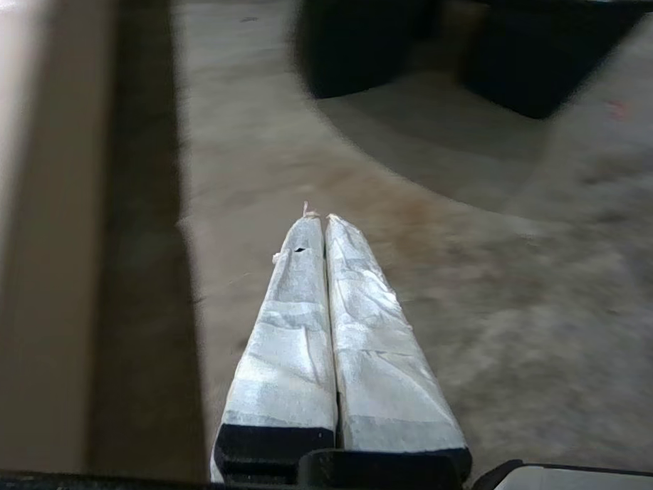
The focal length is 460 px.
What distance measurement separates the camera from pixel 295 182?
0.937m

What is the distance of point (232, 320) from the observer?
2.512ft

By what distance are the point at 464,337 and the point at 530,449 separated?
189 millimetres

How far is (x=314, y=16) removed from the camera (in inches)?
35.34

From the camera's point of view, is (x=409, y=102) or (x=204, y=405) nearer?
(x=204, y=405)

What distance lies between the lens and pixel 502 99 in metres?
1.100

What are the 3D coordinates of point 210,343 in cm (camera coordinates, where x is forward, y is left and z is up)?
(73.5, 18.9, -16.0)

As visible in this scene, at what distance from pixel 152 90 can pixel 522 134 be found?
832 mm

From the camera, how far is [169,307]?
747 millimetres

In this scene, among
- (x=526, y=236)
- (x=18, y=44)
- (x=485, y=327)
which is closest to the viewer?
(x=18, y=44)

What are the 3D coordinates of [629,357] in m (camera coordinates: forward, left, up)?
(0.807, -0.492, -0.184)

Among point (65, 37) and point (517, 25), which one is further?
point (517, 25)

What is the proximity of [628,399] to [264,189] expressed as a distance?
27.73 inches

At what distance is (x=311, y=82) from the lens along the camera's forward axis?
1.044m

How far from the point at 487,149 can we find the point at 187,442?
2.755ft

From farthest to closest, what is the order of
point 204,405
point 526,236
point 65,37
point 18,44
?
point 526,236, point 204,405, point 65,37, point 18,44

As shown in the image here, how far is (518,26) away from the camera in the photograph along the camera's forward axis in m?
0.971

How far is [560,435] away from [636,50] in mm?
1026

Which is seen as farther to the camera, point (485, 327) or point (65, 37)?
point (485, 327)

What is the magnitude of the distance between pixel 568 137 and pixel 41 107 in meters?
1.040

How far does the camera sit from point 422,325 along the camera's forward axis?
822 millimetres

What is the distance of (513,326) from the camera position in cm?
82.9

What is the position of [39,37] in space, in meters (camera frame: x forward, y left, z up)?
(0.459, 0.301, 0.218)
